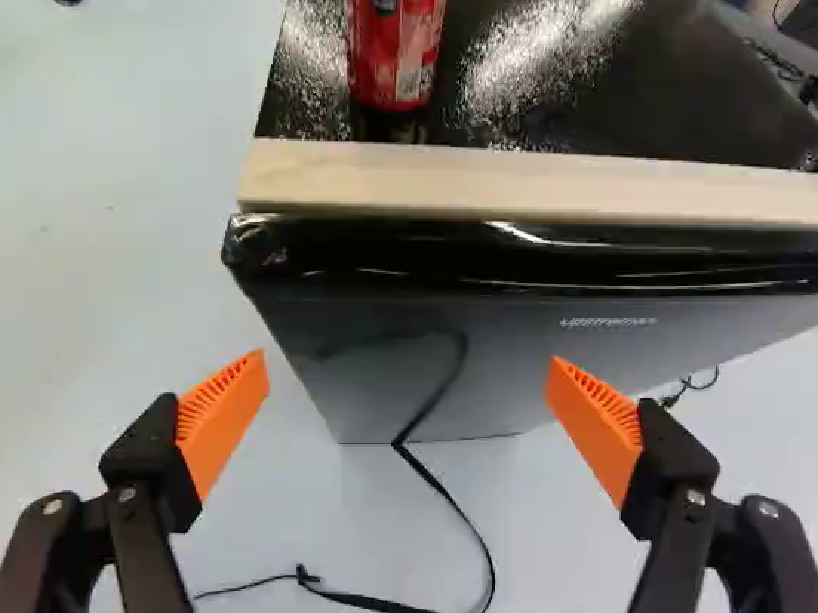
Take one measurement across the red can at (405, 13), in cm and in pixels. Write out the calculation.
Real size ~ 5.8 cm
Opposite edges: (346, 13), (442, 13)
Apparent size = 442 - 346 = 96 px
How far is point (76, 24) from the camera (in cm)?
155.4
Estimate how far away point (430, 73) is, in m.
0.25
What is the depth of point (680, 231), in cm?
22.9
